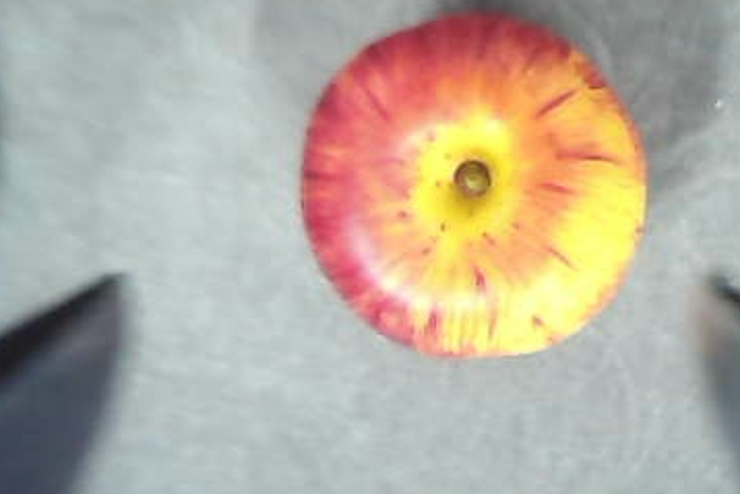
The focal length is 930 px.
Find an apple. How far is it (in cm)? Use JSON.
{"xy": [474, 162], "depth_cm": 17.9}
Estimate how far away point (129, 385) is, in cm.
27.5
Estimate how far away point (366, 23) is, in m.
0.252
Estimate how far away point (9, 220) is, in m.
0.281
